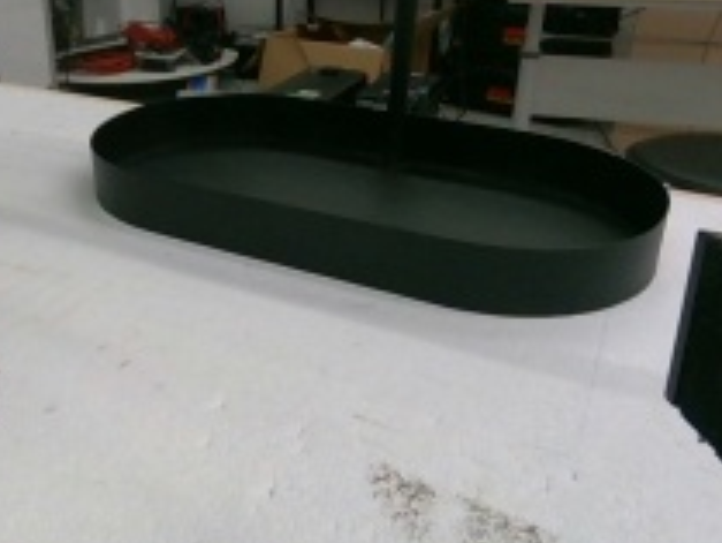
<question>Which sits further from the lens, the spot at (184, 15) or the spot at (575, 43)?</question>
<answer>The spot at (184, 15) is more distant.</answer>
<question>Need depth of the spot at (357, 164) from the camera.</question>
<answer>Close to 0.46 metres.</answer>
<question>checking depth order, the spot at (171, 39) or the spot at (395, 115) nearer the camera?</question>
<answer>The closer one is the spot at (395, 115).</answer>
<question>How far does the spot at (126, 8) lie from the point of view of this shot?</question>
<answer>Close to 2.86 metres.</answer>
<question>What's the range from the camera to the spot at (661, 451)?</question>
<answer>Looks like 0.24 metres.</answer>
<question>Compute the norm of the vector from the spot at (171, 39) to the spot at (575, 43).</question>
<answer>I get 1.49 metres.</answer>
